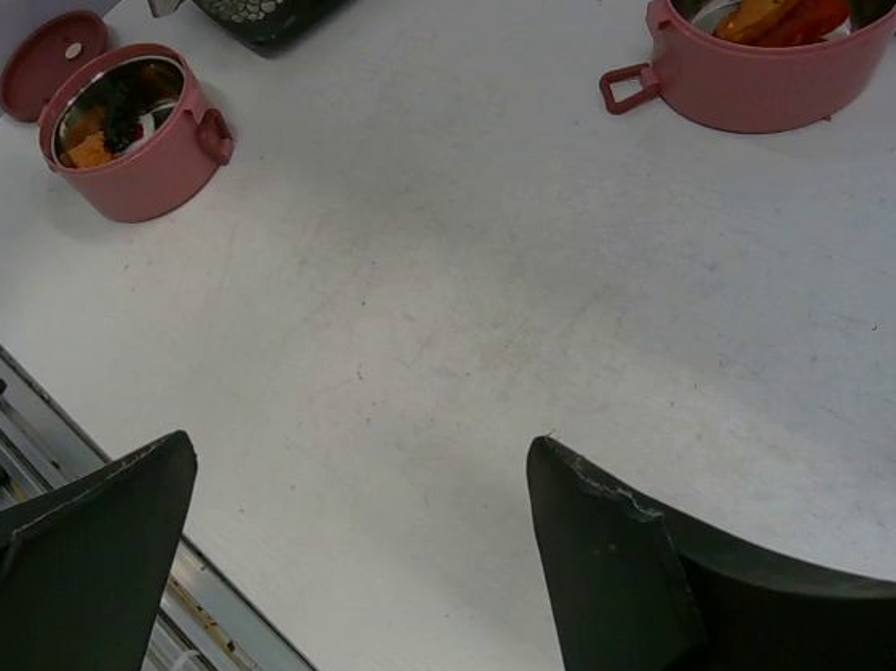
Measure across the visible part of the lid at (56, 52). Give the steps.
True size ≈ 14.2 cm
Edges: (3, 108), (94, 14)
Apparent size = √((94 − 3)² + (108 − 14)²) = 131 px
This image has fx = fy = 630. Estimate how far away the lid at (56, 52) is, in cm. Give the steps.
Depth = focal length × true size ÷ apparent size = 630 × 14.2 ÷ 131 = 68.3 cm
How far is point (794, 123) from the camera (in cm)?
41.2
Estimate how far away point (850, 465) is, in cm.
32.9
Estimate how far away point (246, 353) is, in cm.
46.2
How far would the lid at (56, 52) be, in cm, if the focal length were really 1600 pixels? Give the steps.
Depth = focal length × true size ÷ apparent size = 1600 × 14.2 ÷ 131 = 173.4 cm
